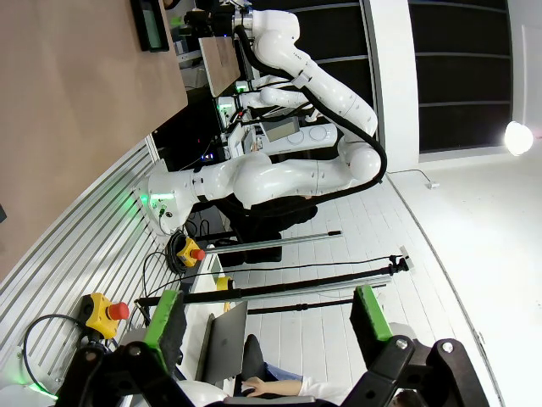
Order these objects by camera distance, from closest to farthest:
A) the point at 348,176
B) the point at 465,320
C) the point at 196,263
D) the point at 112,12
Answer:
the point at 112,12 < the point at 348,176 < the point at 196,263 < the point at 465,320

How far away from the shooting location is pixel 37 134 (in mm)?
346

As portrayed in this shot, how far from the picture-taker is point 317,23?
408.4cm

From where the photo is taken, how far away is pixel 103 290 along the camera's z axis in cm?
64.9

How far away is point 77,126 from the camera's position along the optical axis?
17.42 inches

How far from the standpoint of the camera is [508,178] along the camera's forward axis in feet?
13.342

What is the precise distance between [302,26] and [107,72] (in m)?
4.443

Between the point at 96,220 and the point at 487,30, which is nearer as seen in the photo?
the point at 96,220

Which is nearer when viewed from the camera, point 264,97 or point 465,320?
point 264,97

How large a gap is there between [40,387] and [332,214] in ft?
13.798

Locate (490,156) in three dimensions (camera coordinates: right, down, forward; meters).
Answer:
(4.232, -0.992, 4.764)

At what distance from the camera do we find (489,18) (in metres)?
3.653

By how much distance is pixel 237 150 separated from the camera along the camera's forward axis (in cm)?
216.7

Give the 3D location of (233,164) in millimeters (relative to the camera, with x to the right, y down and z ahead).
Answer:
(-114, -137, 939)

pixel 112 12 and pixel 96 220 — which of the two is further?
pixel 96 220

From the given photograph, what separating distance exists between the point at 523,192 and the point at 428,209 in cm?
182.2

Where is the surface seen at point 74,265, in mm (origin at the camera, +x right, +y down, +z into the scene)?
(-424, 125, 562)

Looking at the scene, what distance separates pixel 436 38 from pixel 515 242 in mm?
3423

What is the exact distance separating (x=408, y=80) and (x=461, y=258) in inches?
112.20

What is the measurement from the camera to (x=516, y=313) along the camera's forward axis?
2201 millimetres

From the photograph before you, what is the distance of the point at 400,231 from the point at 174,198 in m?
3.419

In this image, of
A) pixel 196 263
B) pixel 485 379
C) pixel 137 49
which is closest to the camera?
pixel 137 49

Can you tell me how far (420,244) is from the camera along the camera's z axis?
11.125 ft
